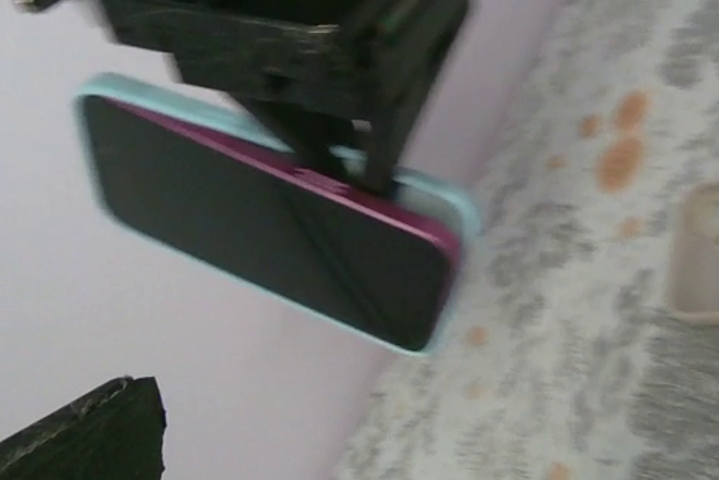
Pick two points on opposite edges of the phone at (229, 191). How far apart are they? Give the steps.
Real size ≈ 14.6 cm
Edge pixels: (84, 135), (454, 279)
Apparent size = √((454 − 84)² + (279 − 135)²) = 397 px
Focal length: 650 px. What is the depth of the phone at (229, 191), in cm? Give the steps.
Depth = focal length × real size ÷ apparent size = 650 × 14.6 ÷ 397 = 23.9 cm
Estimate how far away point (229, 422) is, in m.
0.49
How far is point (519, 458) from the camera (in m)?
0.37
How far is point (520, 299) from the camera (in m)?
0.44
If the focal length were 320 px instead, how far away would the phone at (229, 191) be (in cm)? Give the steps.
Depth = focal length × real size ÷ apparent size = 320 × 14.6 ÷ 397 = 11.8 cm
